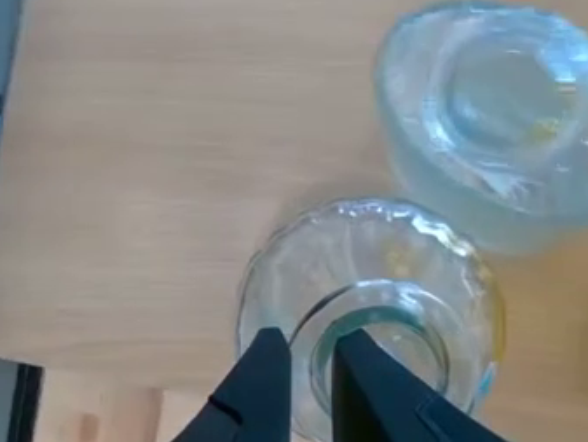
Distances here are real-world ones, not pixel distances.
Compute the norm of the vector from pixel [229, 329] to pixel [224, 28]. roughly 4.5 inches
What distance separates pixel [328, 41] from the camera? roughly 8.2 inches
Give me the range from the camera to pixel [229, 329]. roughly 7.9 inches
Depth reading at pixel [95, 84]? roughly 8.9 inches
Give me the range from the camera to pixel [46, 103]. roughly 9.0 inches
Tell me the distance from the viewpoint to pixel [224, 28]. roughly 8.6 inches
